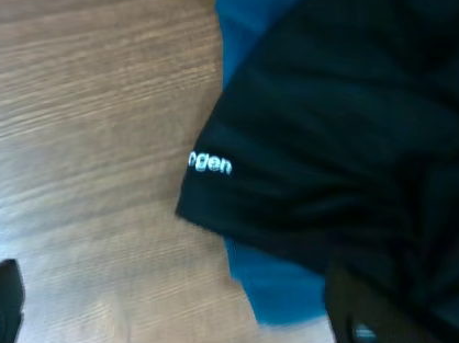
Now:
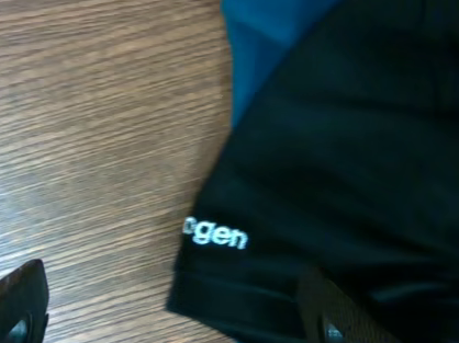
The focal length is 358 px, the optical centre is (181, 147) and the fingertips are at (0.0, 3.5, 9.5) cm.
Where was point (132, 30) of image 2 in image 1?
[152, 23]
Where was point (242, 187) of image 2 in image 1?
[229, 132]
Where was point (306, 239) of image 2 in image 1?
[276, 170]
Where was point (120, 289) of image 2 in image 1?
[144, 204]
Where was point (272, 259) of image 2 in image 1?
[249, 181]
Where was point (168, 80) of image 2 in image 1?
[178, 58]
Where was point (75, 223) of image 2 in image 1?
[112, 158]
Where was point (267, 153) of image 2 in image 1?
[248, 110]
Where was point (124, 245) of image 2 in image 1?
[147, 173]
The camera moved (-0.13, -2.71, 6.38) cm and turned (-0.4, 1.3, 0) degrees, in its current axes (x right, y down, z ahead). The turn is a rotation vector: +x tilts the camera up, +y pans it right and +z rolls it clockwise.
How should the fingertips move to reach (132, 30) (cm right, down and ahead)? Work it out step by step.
Same point in image 1: (152, 23)
Lens distortion: small
Without the rotation = (152, 23) rotated by (0.4, -1.3, 0) degrees = (144, 20)
Disparity in x = 144 - 132 = 12 px
Pixels from centre = 144 - 181 = -37 px
Depth = (focal length * move right - pixels from centre * move ahead) / disparity = (358 * (-0.13) - (-37) * 6.38) / 12 = (-46.54 - (-236.06)) / 12 = 189.52 / 12 = 15.8 cm
Right of the camera = (x - centre x) * depth / focal length = (132 - 181) * 15.8 / 358 = -2.2 cm
Down from the camera = (y - centre y) * depth / focal length = (30 - 147) * 15.8 / 358 = -5.2 cm
From the fingertips = (right, down, depth) - fingertips = (-2.2, -5.2, 15.8) - (0.0, 3.5, 9.5) = (-2.2, -8.7, 6.3) cm
Between the fingers? no
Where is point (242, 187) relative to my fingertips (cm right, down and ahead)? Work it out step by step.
Same point in image 1: (229, 132)
Lens distortion: small
Without the rotation = (229, 132) rotated by (0.4, -1.3, 0) degrees = (221, 130)
Disparity in y = 130 - 187 = -57 px
Pixels from centre = 130 - 147 = -17 px
Depth = (focal length * move down - pixels from centre * move ahead) / disparity = (358 * (-2.71) - (-17) * 6.38) / (-57) = (-970.18 - (-108.46)) / (-57) = -861.72 / (-57) = 15.1 cm
Right of the camera = (x - centre x) * depth / focal length = (242 - 181) * 15.1 / 358 = 2.6 cm
Down from the camera = (y - centre y) * depth / focal length = (187 - 147) * 15.1 / 358 = 1.7 cm
From the fingertips = (right, down, depth) - fingertips = (2.6, 1.7, 15.1) - (0.0, 3.5, 9.5) = (2.6, -1.8, 5.6) cm
Between the fingers? no
